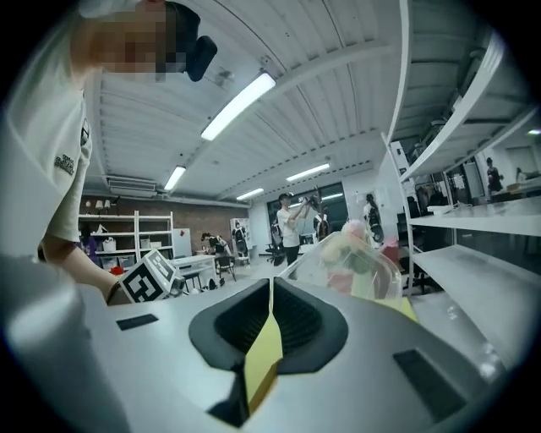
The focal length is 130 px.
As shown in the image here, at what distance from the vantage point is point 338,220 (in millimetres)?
4297

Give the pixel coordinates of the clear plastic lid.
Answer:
[356,253]

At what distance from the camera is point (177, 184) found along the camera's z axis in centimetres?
317.7

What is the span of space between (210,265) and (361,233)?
8.808 feet

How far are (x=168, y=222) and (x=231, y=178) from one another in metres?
2.47

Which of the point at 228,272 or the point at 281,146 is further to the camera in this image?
the point at 228,272

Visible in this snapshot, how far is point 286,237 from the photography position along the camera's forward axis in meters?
2.16

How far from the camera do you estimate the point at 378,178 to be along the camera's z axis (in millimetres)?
3338

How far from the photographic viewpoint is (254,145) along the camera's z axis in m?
2.49

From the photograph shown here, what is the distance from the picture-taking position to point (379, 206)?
126.75 inches

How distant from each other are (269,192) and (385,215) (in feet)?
14.00

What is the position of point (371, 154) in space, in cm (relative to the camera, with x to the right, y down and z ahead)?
(299.9, -184.8, 301.1)

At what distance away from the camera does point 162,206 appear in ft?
11.57

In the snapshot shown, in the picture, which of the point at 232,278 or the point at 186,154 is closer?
the point at 186,154

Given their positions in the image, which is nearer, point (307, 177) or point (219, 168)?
point (219, 168)

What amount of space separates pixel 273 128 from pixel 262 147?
583mm

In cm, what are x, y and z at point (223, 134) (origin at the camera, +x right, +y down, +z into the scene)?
(-75.3, -131.8, 180.2)

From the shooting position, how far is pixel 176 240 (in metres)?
3.26
